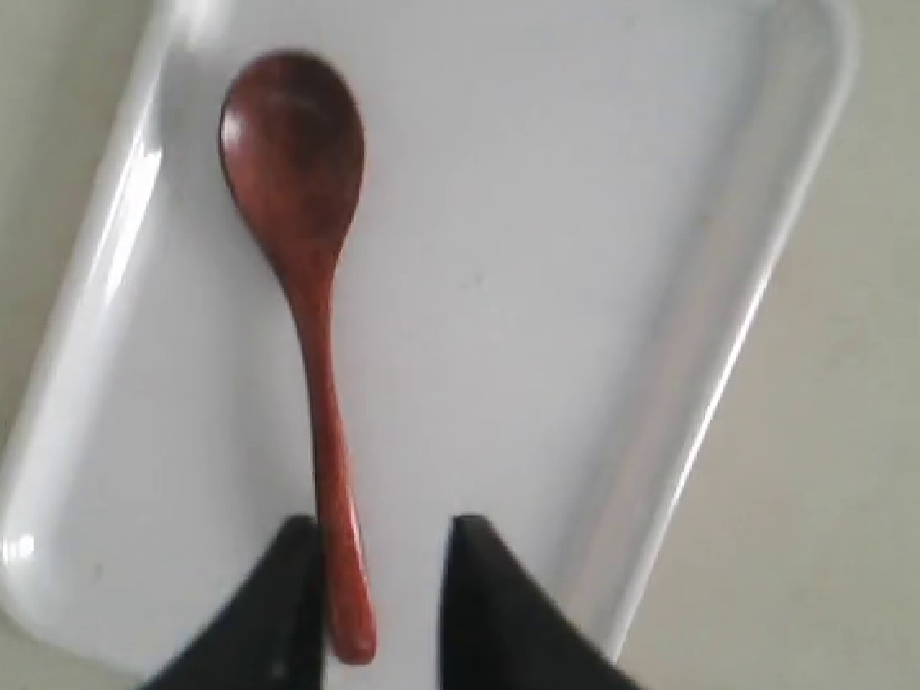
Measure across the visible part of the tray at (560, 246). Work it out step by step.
Physical span ~ 20.0 cm
Edge pixels: (91, 206), (714, 412)
Span in the image = sqrt((714 - 91)**2 + (412 - 206)**2) = 656 px
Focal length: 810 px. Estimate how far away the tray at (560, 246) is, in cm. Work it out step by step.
Depth = focal length * physical span / span in the image = 810 * 20.0 / 656 = 24.7 cm
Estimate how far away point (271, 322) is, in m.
0.25
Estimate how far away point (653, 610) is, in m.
0.26
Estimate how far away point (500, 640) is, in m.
0.09
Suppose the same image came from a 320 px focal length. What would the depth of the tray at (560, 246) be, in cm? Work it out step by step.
Depth = focal length * physical span / span in the image = 320 * 20.0 / 656 = 9.8 cm
